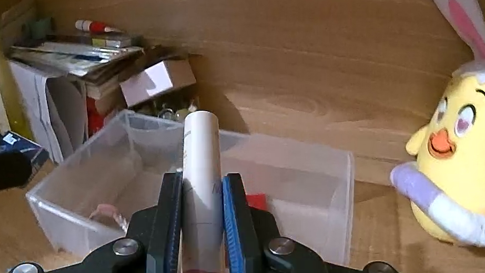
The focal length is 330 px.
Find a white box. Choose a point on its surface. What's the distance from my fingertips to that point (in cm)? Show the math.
Where the fingertips would meet: pixel (199, 195), depth ≈ 12.9 cm
White box: pixel (172, 74), depth ≈ 39.2 cm
Forward = object depth - fingertip depth = 39.2 - 12.9 = 26.3 cm
Right of the fingertips ≈ -3.0 cm
Down from the fingertips ≈ -7.4 cm
Distance = √(forward² + right² + down²) = √(26.3² + (-3.0)² + (-7.4)²) = 27.5 cm
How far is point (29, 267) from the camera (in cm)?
6.7
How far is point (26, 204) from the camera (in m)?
0.344
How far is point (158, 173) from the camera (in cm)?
38.8
